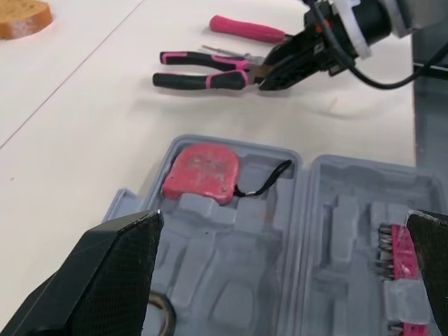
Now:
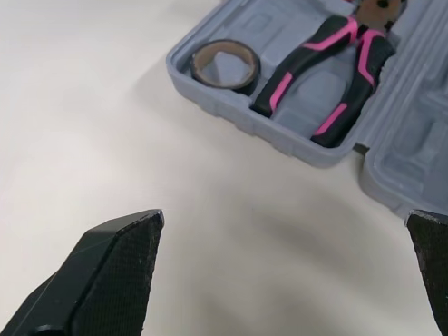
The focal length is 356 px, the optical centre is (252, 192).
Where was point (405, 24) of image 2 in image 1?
[282, 215]
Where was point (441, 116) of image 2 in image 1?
[337, 294]
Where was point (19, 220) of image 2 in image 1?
out of view
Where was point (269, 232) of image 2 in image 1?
out of view
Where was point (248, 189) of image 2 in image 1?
out of view
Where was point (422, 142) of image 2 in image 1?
[331, 329]
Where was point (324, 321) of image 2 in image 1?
out of view
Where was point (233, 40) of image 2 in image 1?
hidden
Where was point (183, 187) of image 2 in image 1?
out of view
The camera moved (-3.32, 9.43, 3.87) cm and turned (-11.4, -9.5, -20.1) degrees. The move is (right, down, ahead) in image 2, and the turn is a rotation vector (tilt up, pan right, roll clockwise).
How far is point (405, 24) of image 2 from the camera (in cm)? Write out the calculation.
Match in image 1: (282, 215)
Lens distortion: small
With the camera's turn undone = (282, 215) rotated by (11.4, 9.5, 20.1) degrees = (344, 165)
Shift in y = 165 - 24 = 141 px
Pixels from centre = 165 - 192 = -27 px
Depth = (focal length * move down - pixels from centre * move ahead) / shift = (356 * 9.43 - (-27) * 3.87) / 141 = (3357.08 - (-104.49)) / 141 = 3461.57 / 141 = 24.6 cm
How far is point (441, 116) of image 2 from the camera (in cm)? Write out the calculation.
Match in image 1: (337, 294)
Lens distortion: small
With the camera's turn undone = (337, 294) rotated by (11.4, 9.5, 20.1) degrees = (367, 258)
Shift in y = 258 - 116 = 142 px
Pixels from centre = 258 - 192 = 66 px
Depth = (focal length * move down - pixels from centre * move ahead) / shift = (356 * 9.43 - 66 * 3.87) / 142 = (3357.08 - 255.42) / 142 = 3101.66 / 142 = 21.8 cm
